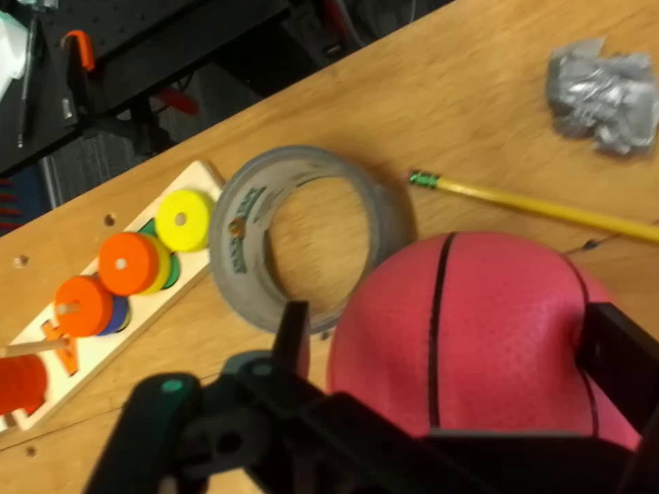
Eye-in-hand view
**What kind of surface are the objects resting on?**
They are resting on a light brown wooden tabletop.

**Is the surface at 570,383 more remote from the camera than the surface at 43,174?**
no

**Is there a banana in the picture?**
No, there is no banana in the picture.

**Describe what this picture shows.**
A dark gripper reaches over a reddish-pink ball with black lines, near a roll of tape, a yellow pencil, a crumpled silvery wad and a wooden toy with colourful stacked pieces.

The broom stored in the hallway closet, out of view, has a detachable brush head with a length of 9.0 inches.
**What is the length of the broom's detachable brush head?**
9.0 inches

**Estimate how far from the lens the surface at 583,307 is.**
15.6 cm

**does the surface at 209,60 sit further than 100 cm away from the lens**
no

**What is the distance between the camera and the ball at 493,343?**
14.7 cm

